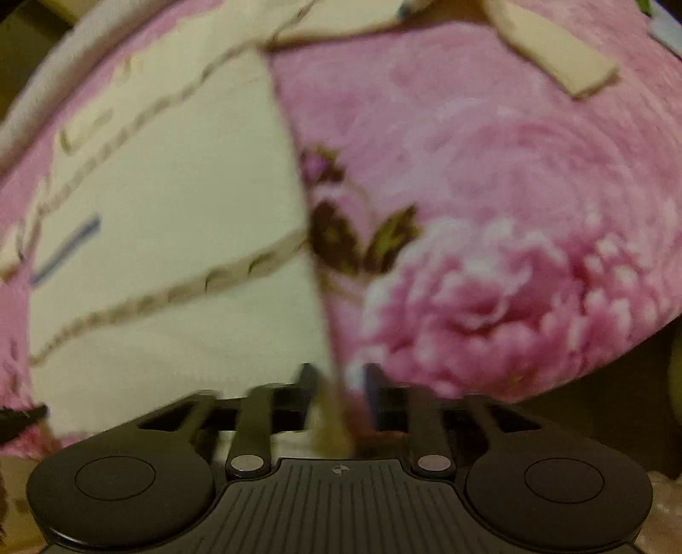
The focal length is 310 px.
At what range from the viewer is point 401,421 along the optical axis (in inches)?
3.48

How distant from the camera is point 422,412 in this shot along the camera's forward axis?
81mm

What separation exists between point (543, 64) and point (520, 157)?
0.143 meters

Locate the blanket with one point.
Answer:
(490,213)

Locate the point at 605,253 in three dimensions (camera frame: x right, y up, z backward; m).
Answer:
(0.182, 0.032, -0.155)

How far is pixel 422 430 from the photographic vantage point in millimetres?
71

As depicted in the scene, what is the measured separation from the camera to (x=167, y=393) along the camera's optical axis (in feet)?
0.521

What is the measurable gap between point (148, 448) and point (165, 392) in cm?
11.6

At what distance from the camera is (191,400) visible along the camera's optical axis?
8.4cm

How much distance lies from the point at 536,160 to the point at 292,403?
225 mm

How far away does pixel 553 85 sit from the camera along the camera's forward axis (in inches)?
7.41

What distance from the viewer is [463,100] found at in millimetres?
212

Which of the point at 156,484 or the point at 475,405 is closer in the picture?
the point at 156,484

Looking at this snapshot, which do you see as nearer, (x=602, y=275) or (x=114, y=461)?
(x=114, y=461)

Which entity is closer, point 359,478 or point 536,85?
point 359,478

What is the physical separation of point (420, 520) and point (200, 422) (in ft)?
0.190

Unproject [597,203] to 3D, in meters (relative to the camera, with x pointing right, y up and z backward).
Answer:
(0.187, 0.069, -0.161)

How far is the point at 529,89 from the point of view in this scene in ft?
0.642
